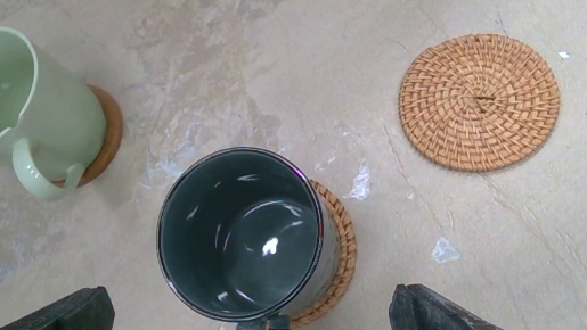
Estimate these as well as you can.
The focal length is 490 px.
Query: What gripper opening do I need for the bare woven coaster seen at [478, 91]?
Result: 99 millimetres
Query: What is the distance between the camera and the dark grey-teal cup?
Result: 336 millimetres
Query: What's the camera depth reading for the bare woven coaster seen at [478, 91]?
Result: 321 millimetres
